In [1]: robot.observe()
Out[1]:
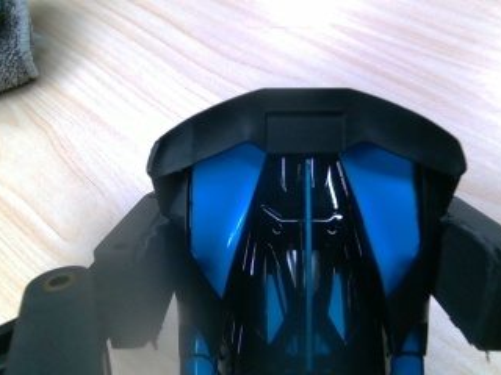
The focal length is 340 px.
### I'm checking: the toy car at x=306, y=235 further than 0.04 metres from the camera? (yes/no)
yes

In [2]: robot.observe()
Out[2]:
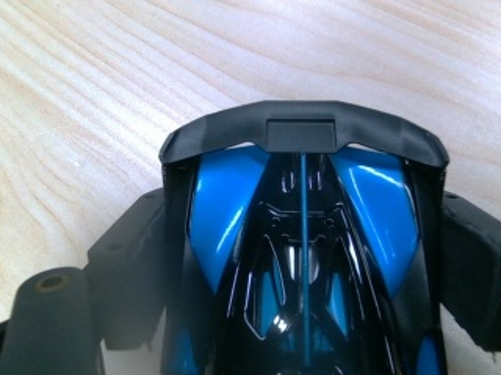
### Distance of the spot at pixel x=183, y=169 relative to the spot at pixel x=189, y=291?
0.03 metres

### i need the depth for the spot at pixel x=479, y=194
0.11 metres

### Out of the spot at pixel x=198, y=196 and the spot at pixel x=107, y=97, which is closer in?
the spot at pixel x=198, y=196

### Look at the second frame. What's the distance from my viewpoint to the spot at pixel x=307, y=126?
0.07 metres

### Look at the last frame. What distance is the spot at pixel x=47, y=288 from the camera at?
0.06 metres

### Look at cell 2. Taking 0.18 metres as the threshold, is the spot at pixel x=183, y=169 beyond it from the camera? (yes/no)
no

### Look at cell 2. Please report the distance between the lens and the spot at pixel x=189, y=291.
0.07 metres

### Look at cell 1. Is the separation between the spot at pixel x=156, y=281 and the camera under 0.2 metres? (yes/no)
yes

